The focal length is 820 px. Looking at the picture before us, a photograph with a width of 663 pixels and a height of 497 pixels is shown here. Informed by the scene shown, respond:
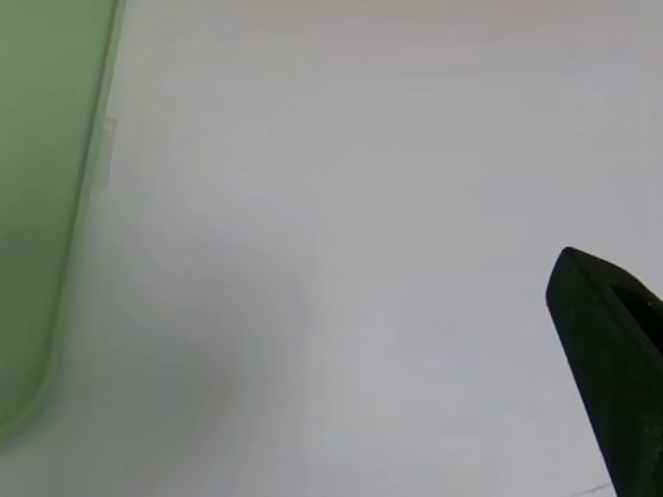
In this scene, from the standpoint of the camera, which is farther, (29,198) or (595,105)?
(595,105)

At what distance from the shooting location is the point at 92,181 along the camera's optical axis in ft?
1.038

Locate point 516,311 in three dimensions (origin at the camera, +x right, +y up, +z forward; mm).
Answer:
(66, -24, 322)

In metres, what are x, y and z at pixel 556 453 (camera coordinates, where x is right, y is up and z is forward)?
(0.078, -0.073, 0.306)

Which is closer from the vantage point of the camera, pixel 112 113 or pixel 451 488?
pixel 451 488

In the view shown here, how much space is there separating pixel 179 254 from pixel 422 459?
0.117 m

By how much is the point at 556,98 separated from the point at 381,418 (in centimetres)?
15.0

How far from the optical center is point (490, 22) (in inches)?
14.35

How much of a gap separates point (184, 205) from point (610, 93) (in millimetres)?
177

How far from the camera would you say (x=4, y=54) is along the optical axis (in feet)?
1.081

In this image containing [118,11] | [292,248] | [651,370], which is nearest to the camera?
[651,370]

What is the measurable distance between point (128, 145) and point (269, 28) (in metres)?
0.079

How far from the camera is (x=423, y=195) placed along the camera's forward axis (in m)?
0.333

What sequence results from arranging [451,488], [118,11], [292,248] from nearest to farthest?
1. [451,488]
2. [292,248]
3. [118,11]

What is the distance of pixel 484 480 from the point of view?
299 mm

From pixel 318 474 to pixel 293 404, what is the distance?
1.05 inches

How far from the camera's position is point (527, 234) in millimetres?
334

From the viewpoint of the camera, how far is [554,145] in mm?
348

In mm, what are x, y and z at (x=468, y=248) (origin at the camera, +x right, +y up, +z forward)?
(50, -1, 328)

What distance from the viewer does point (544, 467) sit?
0.996 ft

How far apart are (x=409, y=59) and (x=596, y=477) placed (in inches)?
6.94

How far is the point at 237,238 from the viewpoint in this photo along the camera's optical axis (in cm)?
31.7

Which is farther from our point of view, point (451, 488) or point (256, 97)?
point (256, 97)
